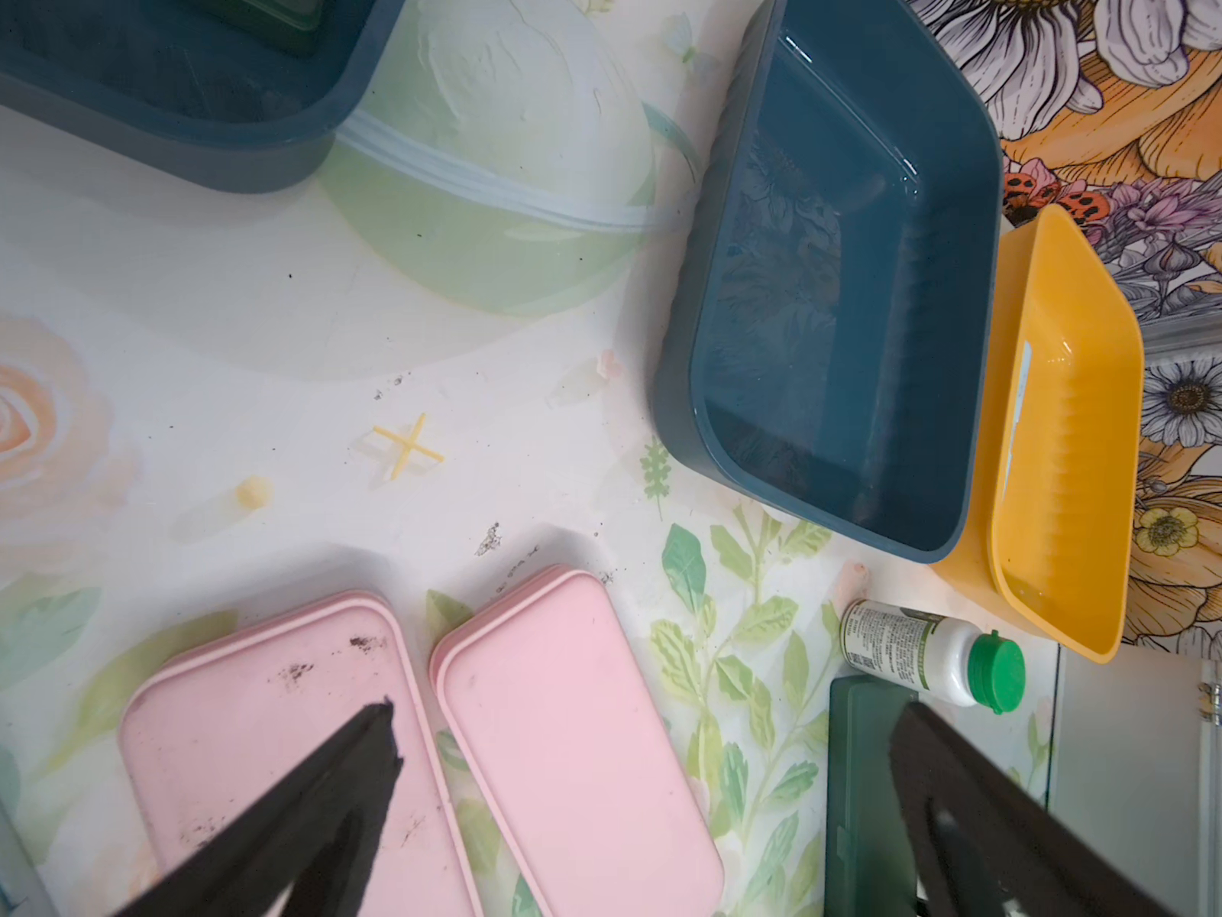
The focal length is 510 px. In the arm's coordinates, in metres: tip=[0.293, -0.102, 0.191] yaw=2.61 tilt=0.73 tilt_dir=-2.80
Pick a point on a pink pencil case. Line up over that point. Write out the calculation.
Pink pencil case: at (551, 714)
Going straight down, the gripper lands at: (467, 577)
Offset right in the image ≈ 0.032 m
Offset up in the image ≈ -0.057 m
Image right, in the arm's axes = (cos(yaw), sin(yaw)) = (cos(2.61), sin(2.61)) = (-0.862, 0.507)
Image up, in the arm's axes = (-sin(yaw), cos(yaw)) = (-0.507, -0.862)
Move = offset right × image right + offset up × image up = 0.032 × (-0.862, 0.507) + (-0.057) × (-0.507, -0.862) = (0.001, 0.065) m
Target = tip + move = (0.293, -0.102) + (0.001, 0.065) = (0.294, -0.037) m
Distance to move = √(0.001² + 0.065²) = 0.065 m
Lined up before the move (within 0.02 m)? 0.065 ≥ 0.02, so no
